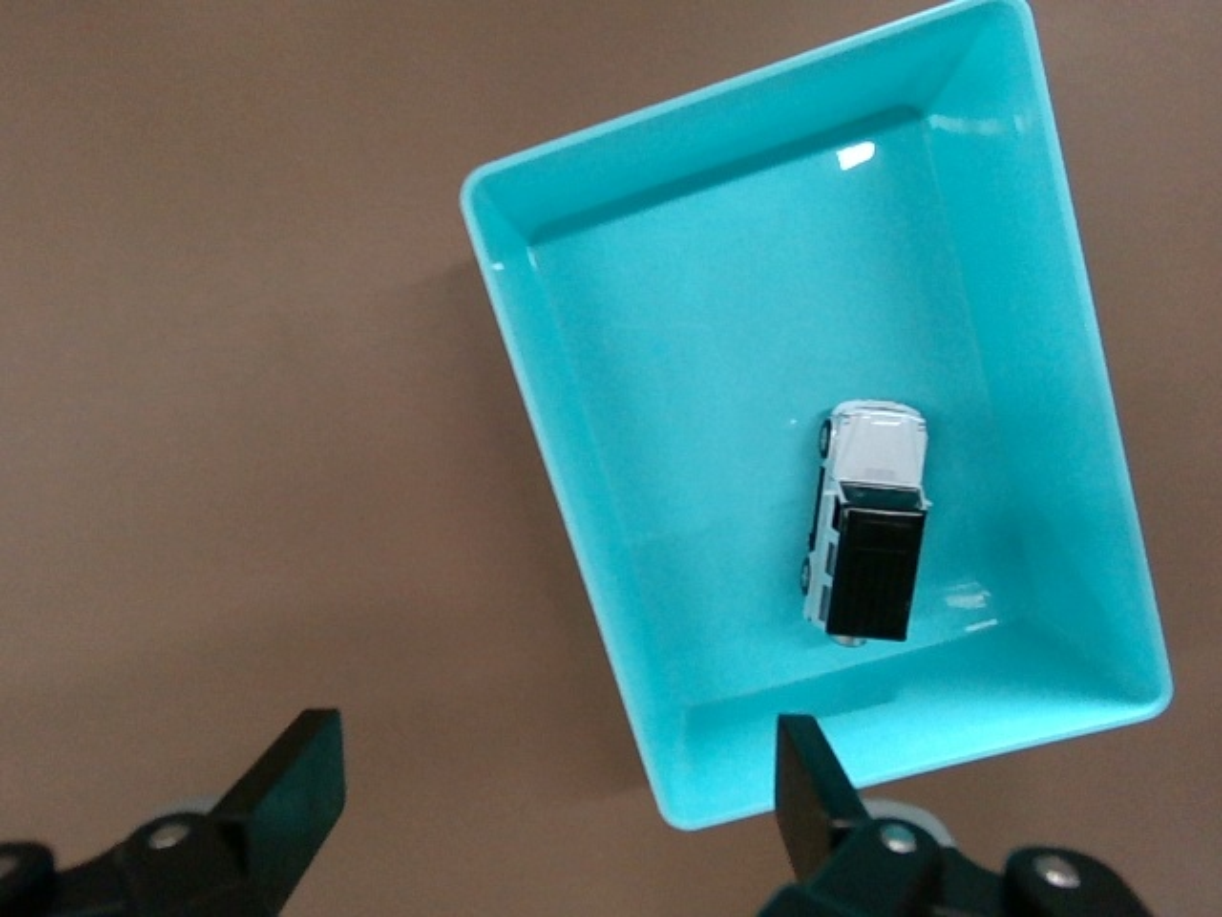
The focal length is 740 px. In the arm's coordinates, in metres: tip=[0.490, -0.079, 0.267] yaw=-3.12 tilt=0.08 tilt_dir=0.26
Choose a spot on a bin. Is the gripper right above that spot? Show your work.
Bin: at (575, 518)
Going straight down, the gripper lands at: (627, 501)
Error right in the picture ≈ -0.019 m
Error up in the picture ≈ 0.009 m (measured parallel to the ground, though from here the point appears below the landing spot)
Picture right, in the arm's axes = (cos(yaw), sin(yaw)) = (cos(-3.12), sin(-3.12)) = (-1.000, -0.022)
Picture up, in the arm's axes = (-sin(yaw), cos(yaw)) = (0.022, -1.000)
Move = error right × picture right + error up × picture up = -0.019 × (-1.000, -0.022) + 0.009 × (0.022, -1.000) = (0.019, -0.009) m
Goal = tip + move = (0.490, -0.079) + (0.019, -0.009) = (0.509, -0.088) m
Distance to move = √(0.019² + (-0.009)²) = 0.021 m
Lined up (within 0.02 m)? 0.021 ≥ 0.02, so no
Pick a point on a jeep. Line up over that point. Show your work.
Jeep: at (869, 522)
Going straight down, the gripper lands at: (627, 501)
Error right in the picture ≈ 0.126 m
Error up in the picture ≈ -0.001 m
Picture right, in the arm's axes = (cos(yaw), sin(yaw)) = (cos(-3.12), sin(-3.12)) = (-1.000, -0.022)
Picture up, in the arm's axes = (-sin(yaw), cos(yaw)) = (0.022, -1.000)
Move = error right × picture right + error up × picture up = 0.126 × (-1.000, -0.022) + (-0.001) × (0.022, -1.000) = (-0.126, -0.002) m
Goal = tip + move = (0.490, -0.079) + (-0.126, -0.002) = (0.364, -0.081) m
Distance to move = √((-0.126)² + (-0.002)²) = 0.126 m
Lined up to begin with (within 0.02 m)? 0.126 ≥ 0.02, so no
